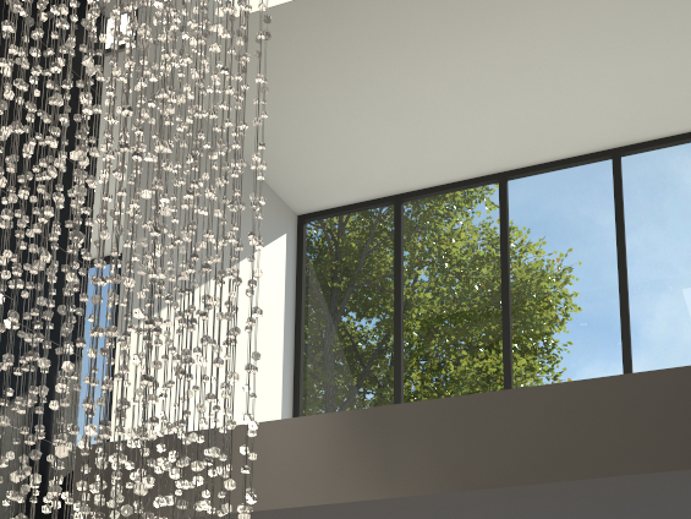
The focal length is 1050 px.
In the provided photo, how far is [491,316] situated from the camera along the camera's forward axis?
8.05m

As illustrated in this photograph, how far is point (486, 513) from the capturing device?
550cm

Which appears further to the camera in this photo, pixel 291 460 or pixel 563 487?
pixel 291 460

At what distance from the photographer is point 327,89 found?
25.1 feet

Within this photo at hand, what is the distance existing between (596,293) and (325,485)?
10.5 ft

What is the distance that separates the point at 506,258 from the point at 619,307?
0.97 m

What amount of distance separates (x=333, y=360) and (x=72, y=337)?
286 cm

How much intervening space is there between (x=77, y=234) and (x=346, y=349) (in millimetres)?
4661

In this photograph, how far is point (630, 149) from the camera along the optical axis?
813 cm

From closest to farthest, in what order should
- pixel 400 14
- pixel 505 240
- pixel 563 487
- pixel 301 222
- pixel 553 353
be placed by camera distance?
pixel 563 487, pixel 400 14, pixel 553 353, pixel 505 240, pixel 301 222

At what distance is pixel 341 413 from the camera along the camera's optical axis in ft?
18.2

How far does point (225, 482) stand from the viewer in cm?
393

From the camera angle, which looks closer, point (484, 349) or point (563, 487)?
point (563, 487)

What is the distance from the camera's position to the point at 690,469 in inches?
185

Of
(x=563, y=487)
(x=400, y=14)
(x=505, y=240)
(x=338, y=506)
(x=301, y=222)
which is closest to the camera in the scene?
(x=563, y=487)

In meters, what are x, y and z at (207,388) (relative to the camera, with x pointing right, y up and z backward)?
(-0.95, -0.87, -7.25)

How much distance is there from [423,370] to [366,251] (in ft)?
3.91

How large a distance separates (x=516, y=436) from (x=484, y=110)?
330 cm

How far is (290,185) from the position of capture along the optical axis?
8.74 meters

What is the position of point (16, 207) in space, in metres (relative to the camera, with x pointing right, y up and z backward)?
(-1.73, 0.25, -5.83)

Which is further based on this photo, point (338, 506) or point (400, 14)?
point (400, 14)

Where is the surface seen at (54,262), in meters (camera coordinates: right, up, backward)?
(-1.25, -0.02, -4.70)

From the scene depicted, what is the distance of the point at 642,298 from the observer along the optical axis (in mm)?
7616
